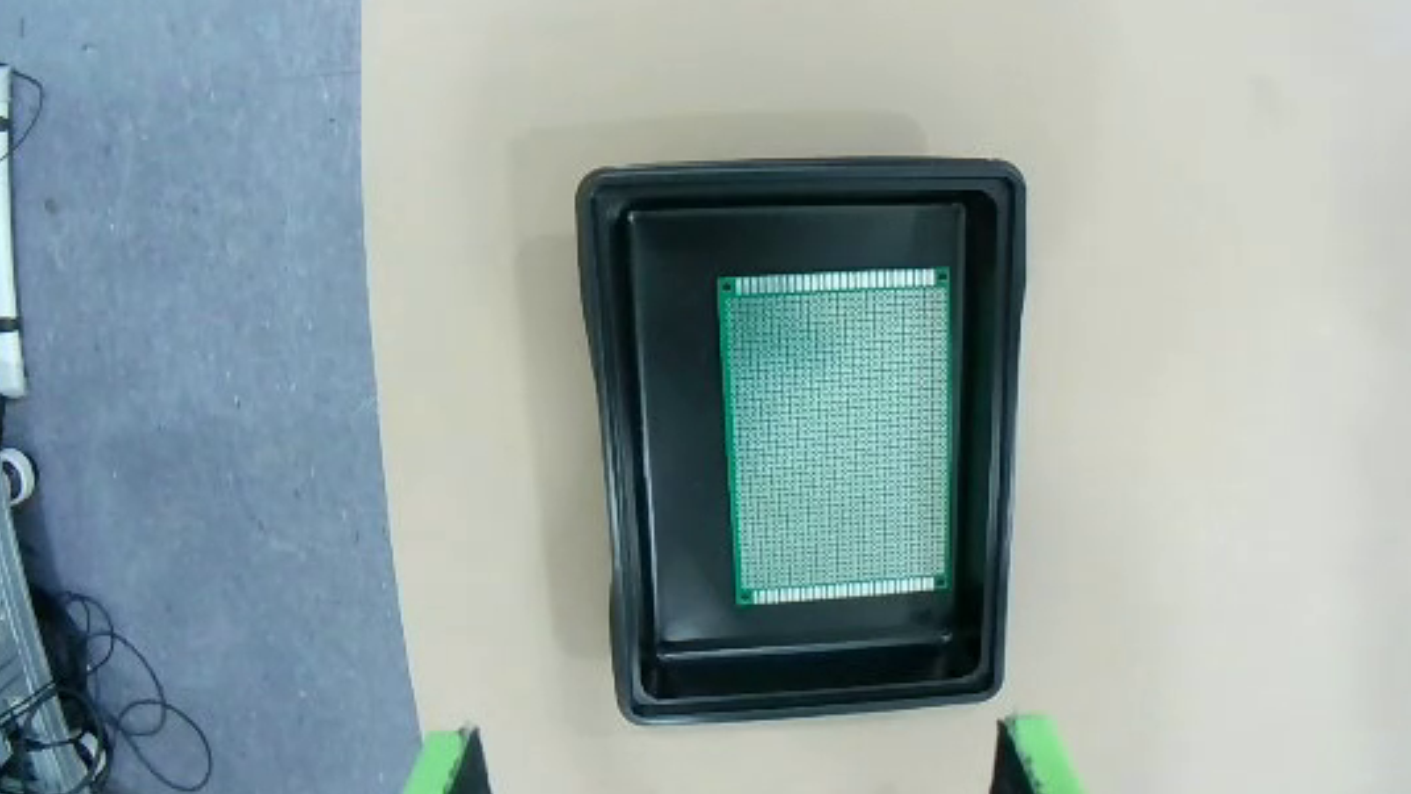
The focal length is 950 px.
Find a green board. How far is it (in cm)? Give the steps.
Pixel: (837, 357)
Opposite edges: (833, 274), (848, 598)
Size in pixels = √((848 − 833)² + (598 − 274)²) = 324 px
Real size ≈ 11.8 cm
Depth = focal length × real size ÷ size in pixels = 950 × 11.8 ÷ 324 = 34.6 cm
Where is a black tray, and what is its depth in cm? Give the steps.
Pixel: (663, 230)
Opposite edges: (605, 445), (1010, 430)
Size in pixels = √((1010 − 605)² + (445 − 430)²) = 405 px
Real size ≈ 13.0 cm
Depth = focal length × real size ÷ size in pixels = 950 × 13.0 ÷ 405 = 30.5 cm
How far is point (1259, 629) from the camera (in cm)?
37.0
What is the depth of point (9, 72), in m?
0.998
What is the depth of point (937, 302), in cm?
31.7
